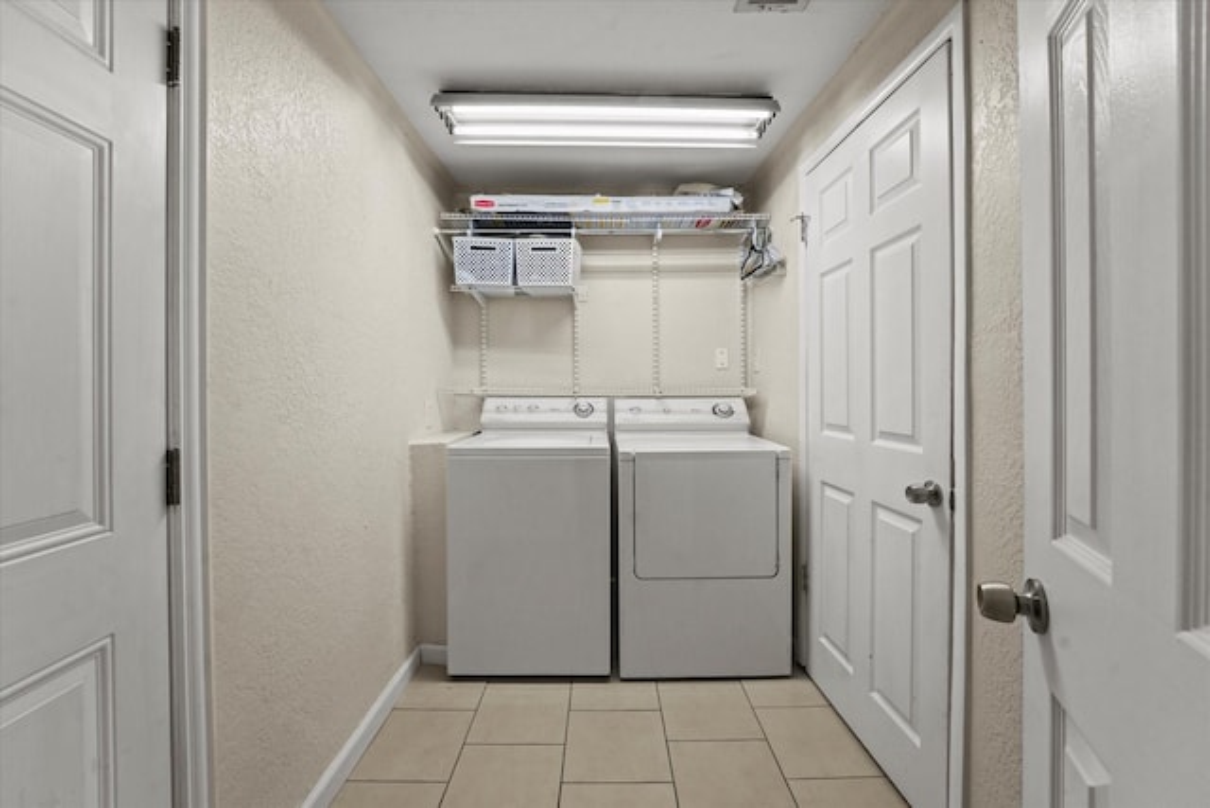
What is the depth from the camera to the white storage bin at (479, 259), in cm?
267.0
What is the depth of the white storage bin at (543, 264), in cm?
268.8
